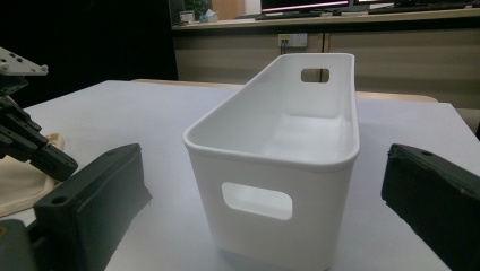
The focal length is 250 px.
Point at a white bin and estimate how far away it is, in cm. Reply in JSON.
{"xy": [272, 145], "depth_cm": 31.3}
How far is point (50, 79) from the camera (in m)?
1.326
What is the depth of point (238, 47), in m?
1.623
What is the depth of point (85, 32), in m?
1.456
